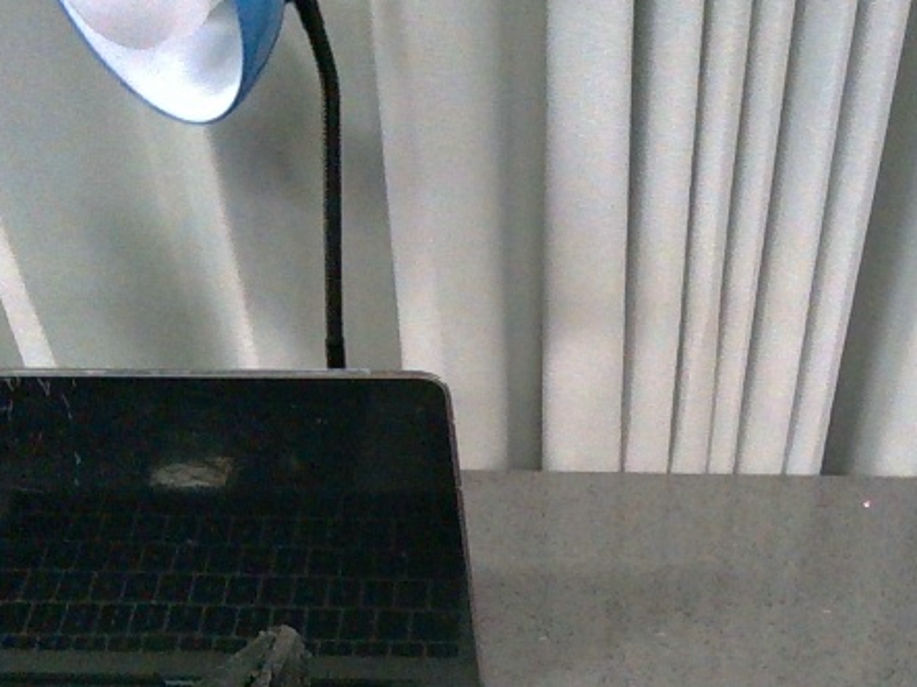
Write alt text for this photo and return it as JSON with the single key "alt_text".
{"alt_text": "Laptop with a dark screen on a grey surface, with a desk lamp and light curtains behind it"}
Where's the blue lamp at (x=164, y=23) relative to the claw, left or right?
Left.
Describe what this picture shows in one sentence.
An open laptop with a dark, smudged screen sits on a speckled grey surface, with a blue desk lamp and pale, pleated curtains behind it.
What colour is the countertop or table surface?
The surface is grey with fine speckles.
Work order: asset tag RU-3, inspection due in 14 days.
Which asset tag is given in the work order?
RU-3
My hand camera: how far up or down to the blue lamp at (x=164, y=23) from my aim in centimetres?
Up by 5.9 cm.
